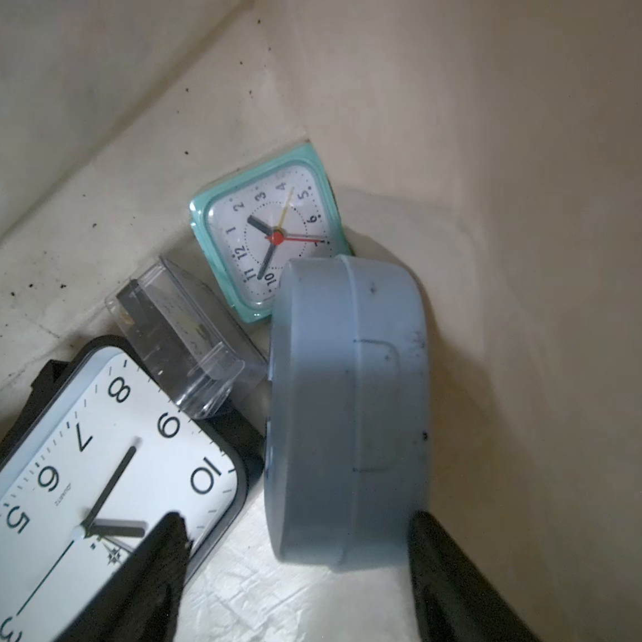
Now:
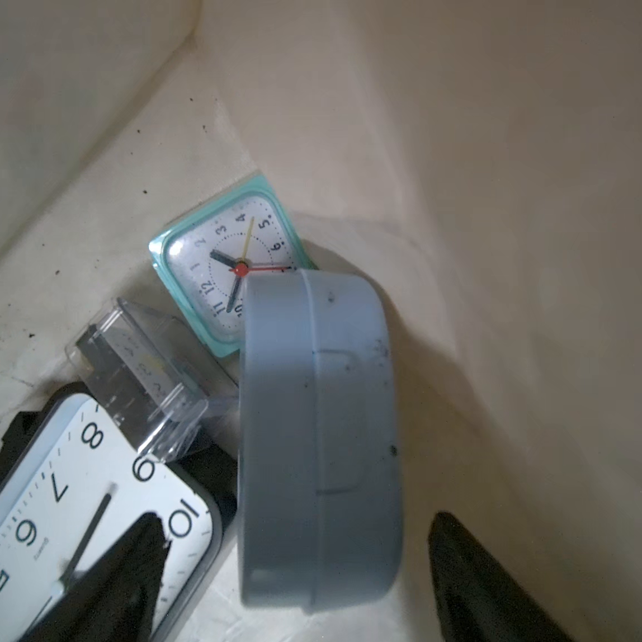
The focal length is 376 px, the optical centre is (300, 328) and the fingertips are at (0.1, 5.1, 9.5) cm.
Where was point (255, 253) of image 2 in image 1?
[291, 223]
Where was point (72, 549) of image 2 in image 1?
[94, 497]
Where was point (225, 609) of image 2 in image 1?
[240, 564]
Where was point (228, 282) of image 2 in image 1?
[262, 249]
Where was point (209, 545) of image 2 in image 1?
[232, 503]
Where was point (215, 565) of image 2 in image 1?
[233, 523]
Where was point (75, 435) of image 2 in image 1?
[102, 389]
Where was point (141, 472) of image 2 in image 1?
[166, 428]
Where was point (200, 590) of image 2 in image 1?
[217, 546]
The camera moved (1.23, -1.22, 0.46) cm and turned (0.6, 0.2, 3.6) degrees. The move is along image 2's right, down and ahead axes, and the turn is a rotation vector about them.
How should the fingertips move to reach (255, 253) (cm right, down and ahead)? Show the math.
Same point in image 1: (291, 223)
Lens distortion: small
Corrected for the turn = (291, 223) rotated by (-0.6, -0.2, -3.6) degrees = (283, 228)
Parallax in x = 283 - 255 = 28 px
Pixels from centre = 283 - 300 = -17 px
Depth = (focal length * move right - pixels from centre * move ahead) / parallax = (376 * 1.23 - (-17) * 0.46) / 28 = (462.48 - (-7.82)) / 28 = 470.3 / 28 = 16.8 cm
Right of the camera ~ -2.0 cm
Down from the camera ~ -3.1 cm
Offset = (right, down, depth) - fingertips = (-2.0, -3.1, 16.8) - (0.1, 5.1, 9.5) = (-2.1, -8.2, 7.3) cm
Between the fingers? no
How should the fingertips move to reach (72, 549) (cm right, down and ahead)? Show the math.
Same point in image 1: (94, 497)
Lens distortion: small
Corrected for the turn = (94, 497) rotated by (-0.6, -0.2, -3.6) degrees = (102, 515)
Parallax in y = 515 - 549 = -34 px
Pixels from centre = 515 - 328 = 187 px
Depth = (focal length * move down - pixels from centre * move ahead) / parallax = (376 * (-1.22) - 187 * 0.46) / (-34) = (-458.72 - 86.02) / (-34) = -544.74 / (-34) = 16.0 cm
Right of the camera ~ -9.7 cm
Down from the camera ~ 8.8 cm
Offset = (right, down, depth) - fingertips = (-9.7, 8.8, 16.0) - (0.1, 5.1, 9.5) = (-9.8, 3.7, 6.5) cm
Between the fingers? no
